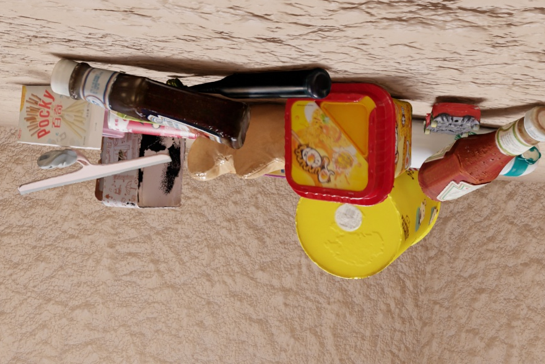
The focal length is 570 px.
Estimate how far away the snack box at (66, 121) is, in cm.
80.1
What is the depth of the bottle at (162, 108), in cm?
56.0
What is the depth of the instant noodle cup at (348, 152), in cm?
58.2
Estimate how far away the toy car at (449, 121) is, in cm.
60.9
